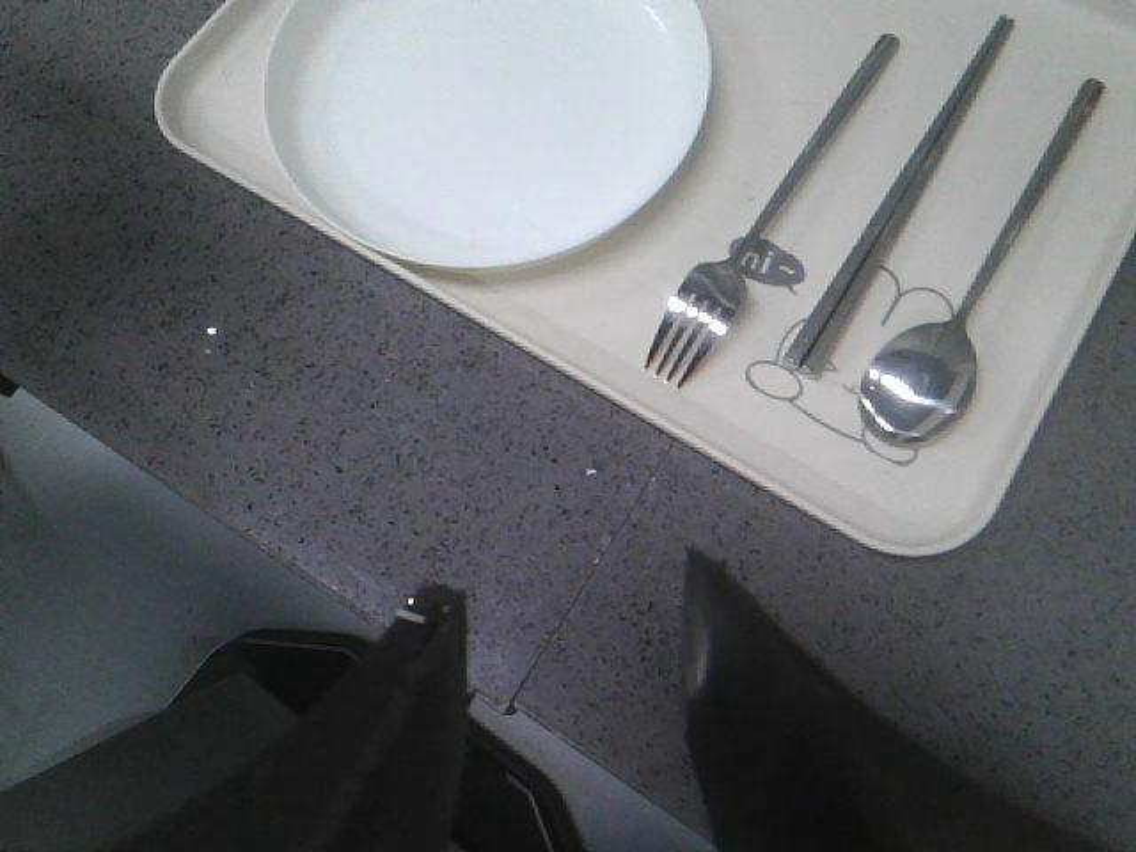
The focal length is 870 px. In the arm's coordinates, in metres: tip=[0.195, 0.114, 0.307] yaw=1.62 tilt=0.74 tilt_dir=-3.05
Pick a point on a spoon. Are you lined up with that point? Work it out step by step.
Spoon: at (916, 386)
Going straight down, the gripper lands at: (605, 714)
Error right in the image ~ 0.119 m
Error up in the image ~ 0.112 m
Image right, in the arm's axes = (cos(yaw), sin(yaw)) = (cos(1.62), sin(1.62)) = (-0.049, 0.999)
Image up, in the arm's axes = (-sin(yaw), cos(yaw)) = (-0.999, -0.049)
Move = error right * image right + error up * image up = 0.119 * (-0.049, 0.999) + 0.112 * (-0.999, -0.049) = (-0.118, 0.113) m
New position = tip + move = (0.195, 0.114) + (-0.118, 0.113) = (0.077, 0.227) m
Distance to move = sqrt((-0.118)**2 + 0.113**2) = 0.163 m
Lined up (within 0.02 m)? 0.163 >= 0.02, so no
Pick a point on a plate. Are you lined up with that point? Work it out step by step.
Plate: at (467, 134)
Going straight down, the gripper lands at: (605, 714)
Error right in the image ~ -0.051 m
Error up in the image ~ 0.232 m
Image right, in the arm's axes = (cos(yaw), sin(yaw)) = (cos(1.62), sin(1.62)) = (-0.049, 0.999)
Image up, in the arm's axes = (-sin(yaw), cos(yaw)) = (-0.999, -0.049)
Move = error right * image right + error up * image up = -0.051 * (-0.049, 0.999) + 0.232 * (-0.999, -0.049) = (-0.229, -0.062) m
New position = tip + move = (0.195, 0.114) + (-0.229, -0.062) = (-0.034, 0.052) m
Distance to move = sqrt((-0.229)**2 + (-0.062)**2) = 0.237 m
Lined up (within 0.02 m)? 0.237 >= 0.02, so no
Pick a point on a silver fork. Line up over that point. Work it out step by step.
Silver fork: at (703, 306)
Going straight down, the gripper lands at: (605, 714)
Error right in the image ~ 0.042 m
Error up in the image ~ 0.145 m
Image right, in the arm's axes = (cos(yaw), sin(yaw)) = (cos(1.62), sin(1.62)) = (-0.049, 0.999)
Image up, in the arm's axes = (-sin(yaw), cos(yaw)) = (-0.999, -0.049)
Move = error right * image right + error up * image up = 0.042 * (-0.049, 0.999) + 0.145 * (-0.999, -0.049) = (-0.147, 0.035) m
New position = tip + move = (0.195, 0.114) + (-0.147, 0.035) = (0.048, 0.149) m
Distance to move = sqrt((-0.147)**2 + 0.035**2) = 0.151 m
Lined up before the move (within 0.02 m)? 0.151 >= 0.02, so no
